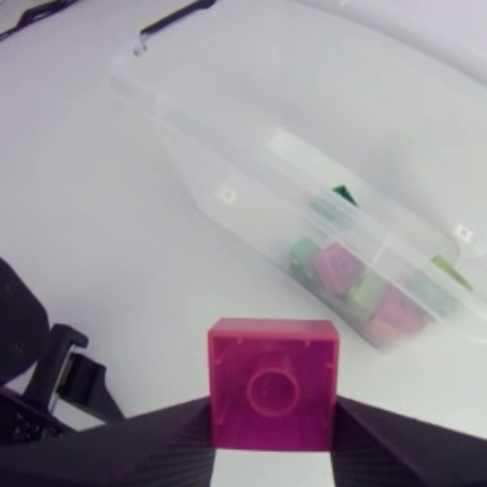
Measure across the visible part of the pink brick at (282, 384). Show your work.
Physical size ~ 3.1 cm
Opposite edges: (210, 384), (336, 384)
Apparent size = 336 - 210 = 126 px
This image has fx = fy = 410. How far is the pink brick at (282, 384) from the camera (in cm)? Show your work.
Distance from the camera = focal length * physical size / apparent size = 410 * 3.1 / 126 = 10.1 cm
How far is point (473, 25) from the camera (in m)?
0.400
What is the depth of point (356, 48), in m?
0.277
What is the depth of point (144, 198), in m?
0.383
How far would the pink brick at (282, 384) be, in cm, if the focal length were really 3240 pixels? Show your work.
Distance from the camera = focal length * physical size / apparent size = 3240 * 3.1 / 126 = 79.7 cm
